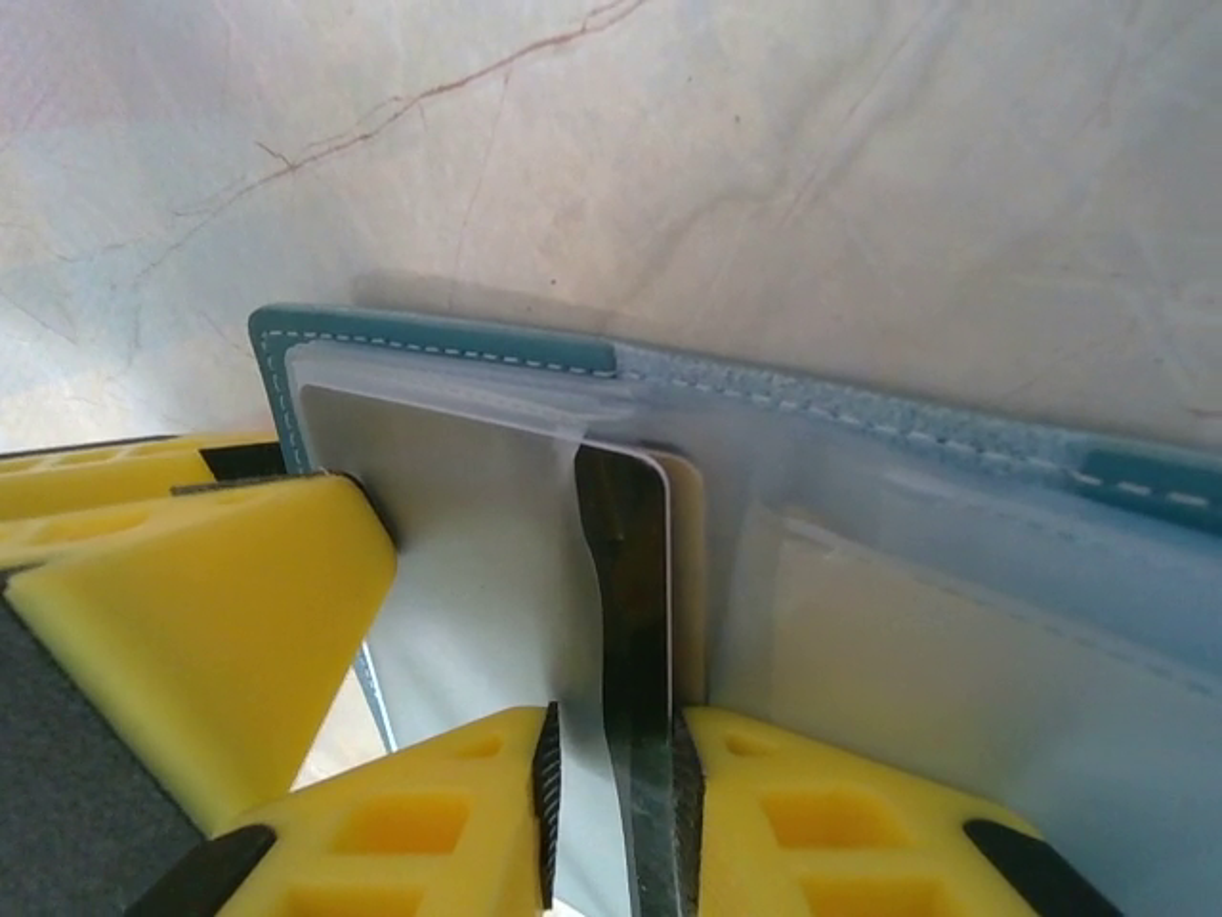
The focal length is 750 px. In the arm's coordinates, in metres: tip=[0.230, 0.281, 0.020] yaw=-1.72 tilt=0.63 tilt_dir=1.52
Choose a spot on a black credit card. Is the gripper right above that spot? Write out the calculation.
Black credit card: at (640, 574)
Going straight down, the gripper lands at: (623, 733)
Offset right in the picture ≈ 0.001 m
Offset up in the picture ≈ 0.025 m
Picture right, in the arm's axes = (cos(yaw), sin(yaw)) = (cos(-1.72), sin(-1.72)) = (-0.149, -0.989)
Picture up, in the arm's axes = (-sin(yaw), cos(yaw)) = (0.989, -0.149)
Move = offset right * picture right + offset up * picture up = 0.001 * (-0.149, -0.989) + 0.025 * (0.989, -0.149) = (0.025, -0.005) m
Goal = tip + move = (0.230, 0.281) + (0.025, -0.005) = (0.255, 0.276) m
Length of the move = sqrt(0.025^2 + (-0.005)^2) = 0.025 m
Lined up (within 0.02 m)? 0.025 >= 0.02, so no
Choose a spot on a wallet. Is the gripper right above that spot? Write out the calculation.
Wallet: at (955, 631)
Going straight down, the gripper lands at: (623, 733)
Offset right in the picture ≈ 0.032 m
Offset up in the picture ≈ 0.030 m
Picture right, in the arm's axes = (cos(yaw), sin(yaw)) = (cos(-1.72), sin(-1.72)) = (-0.149, -0.989)
Picture up, in the arm's axes = (-sin(yaw), cos(yaw)) = (0.989, -0.149)
Move = offset right * picture right + offset up * picture up = 0.032 * (-0.149, -0.989) + 0.030 * (0.989, -0.149) = (0.025, -0.036) m
Goal = tip + move = (0.230, 0.281) + (0.025, -0.036) = (0.255, 0.245) m
Length of the move = sqrt(0.025^2 + (-0.036)^2) = 0.044 m
Lined up (within 0.02 m)? 0.044 >= 0.02, so no
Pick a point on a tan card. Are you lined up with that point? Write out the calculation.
Tan card: at (690, 554)
Going straight down, the gripper lands at: (623, 733)
Offset right in the picture ≈ 0.006 m
Offset up in the picture ≈ 0.028 m
Picture right, in the arm's axes = (cos(yaw), sin(yaw)) = (cos(-1.72), sin(-1.72)) = (-0.149, -0.989)
Picture up, in the arm's axes = (-sin(yaw), cos(yaw)) = (0.989, -0.149)
Move = offset right * picture right + offset up * picture up = 0.006 * (-0.149, -0.989) + 0.028 * (0.989, -0.149) = (0.027, -0.010) m
Goal = tip + move = (0.230, 0.281) + (0.027, -0.010) = (0.257, 0.271) m
Length of the move = sqrt(0.027^2 + (-0.010)^2) = 0.029 m
Lined up (within 0.02 m)? 0.029 >= 0.02, so no
